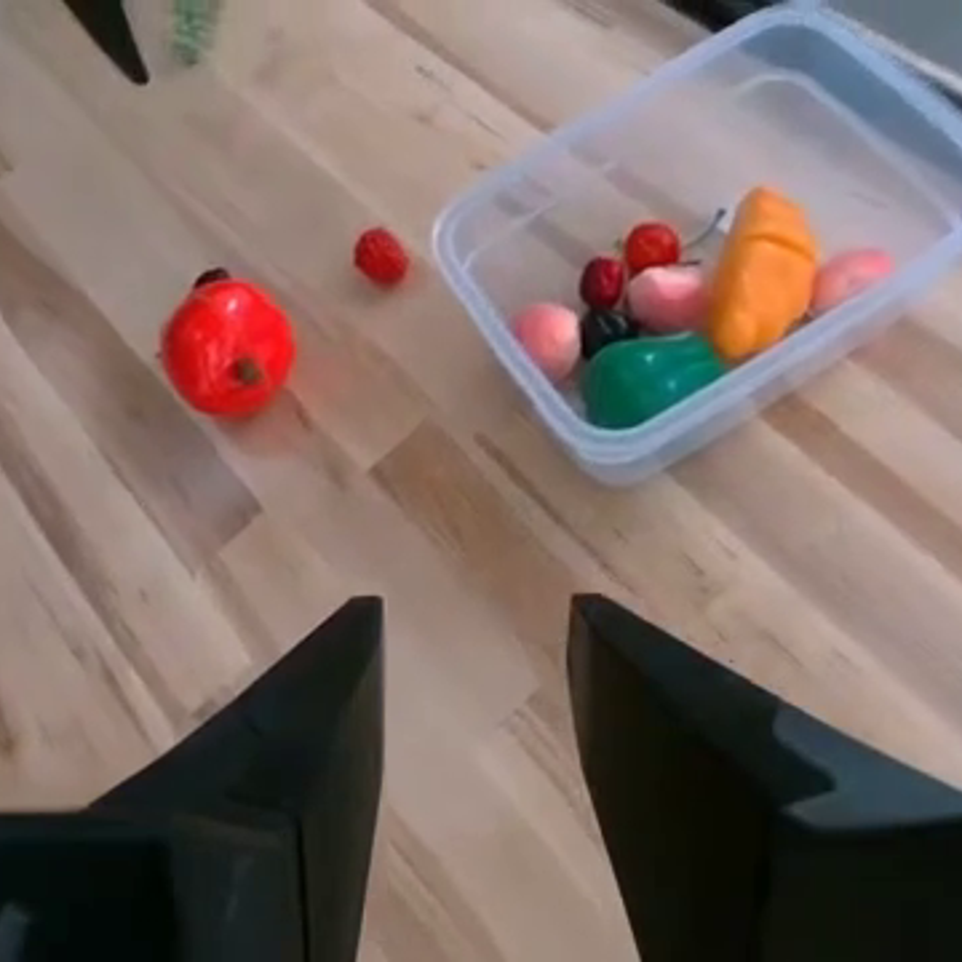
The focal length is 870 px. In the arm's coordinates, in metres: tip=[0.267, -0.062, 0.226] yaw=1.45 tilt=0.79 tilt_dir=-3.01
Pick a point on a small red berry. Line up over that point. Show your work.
Small red berry: pixel (378, 255)
Where the gripper would land: (592, 776)
Gap right in the image ~ -0.078 m
Gap up in the image ~ 0.230 m
Image right, in the arm's axes = (cos(yaw), sin(yaw)) = (cos(1.45), sin(1.45)) = (0.121, 0.993)
Image up, in the arm's axes = (-sin(yaw), cos(yaw)) = (-0.993, 0.121)
Move = gap right * image right + gap up * image up = -0.078 * (0.121, 0.993) + 0.230 * (-0.993, 0.121) = (-0.238, -0.050) m
Goal = tip + move = (0.267, -0.062) + (-0.238, -0.050) = (0.029, -0.112) m
Distance to move = sqrt((-0.238)**2 + (-0.050)**2) = 0.243 m
Lined up before the move (within 0.02 m)? 0.243 >= 0.02, so no
